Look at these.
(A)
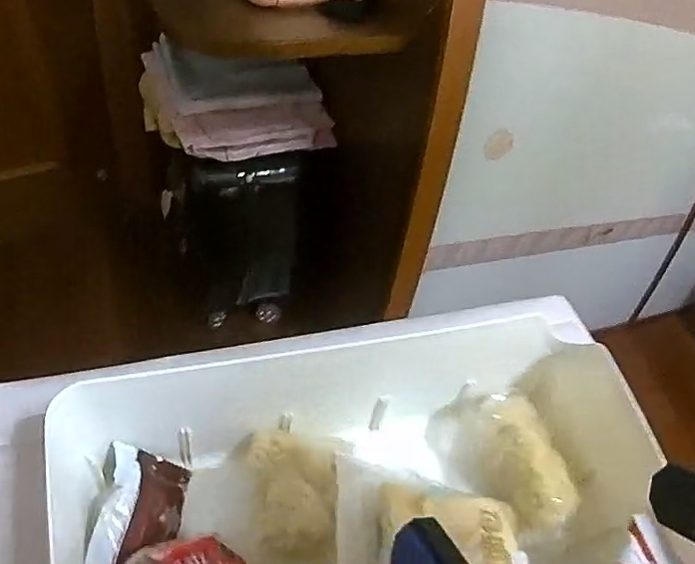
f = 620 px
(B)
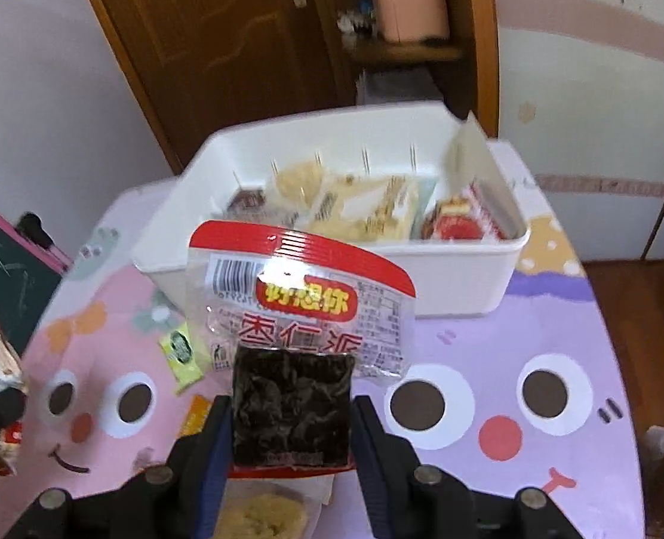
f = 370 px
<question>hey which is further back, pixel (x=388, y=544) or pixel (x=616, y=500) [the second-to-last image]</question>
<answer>pixel (x=616, y=500)</answer>
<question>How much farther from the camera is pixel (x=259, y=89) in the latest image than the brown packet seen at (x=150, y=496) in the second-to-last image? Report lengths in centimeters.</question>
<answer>107.2 cm</answer>
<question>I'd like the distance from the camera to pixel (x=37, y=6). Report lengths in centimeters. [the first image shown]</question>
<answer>102.4 cm</answer>
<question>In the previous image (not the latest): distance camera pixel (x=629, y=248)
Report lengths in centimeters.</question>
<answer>123.9 cm</answer>
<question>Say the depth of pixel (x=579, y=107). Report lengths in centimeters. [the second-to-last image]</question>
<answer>89.0 cm</answer>
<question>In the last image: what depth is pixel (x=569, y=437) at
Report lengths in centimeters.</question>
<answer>20.0 cm</answer>
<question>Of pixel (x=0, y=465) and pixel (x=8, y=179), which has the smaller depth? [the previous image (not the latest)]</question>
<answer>pixel (x=0, y=465)</answer>
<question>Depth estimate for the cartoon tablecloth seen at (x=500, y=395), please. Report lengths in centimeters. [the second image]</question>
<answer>23.5 cm</answer>
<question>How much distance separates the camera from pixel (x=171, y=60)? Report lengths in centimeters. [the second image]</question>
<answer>125.1 cm</answer>
